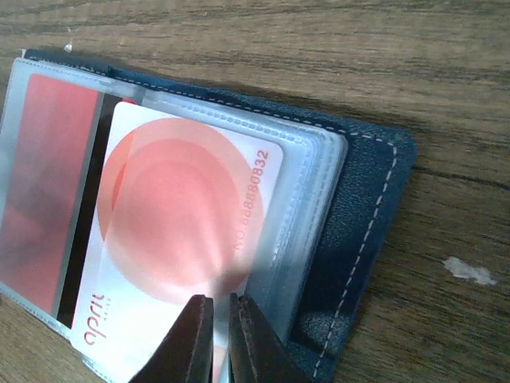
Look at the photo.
The side offset from the fingertips to the card holder at [380, 152] works out to 3.6 centimetres right.
Ignoring sideways offset, the card holder at [380, 152] is ahead of the fingertips along the approach axis by 0.6 centimetres.
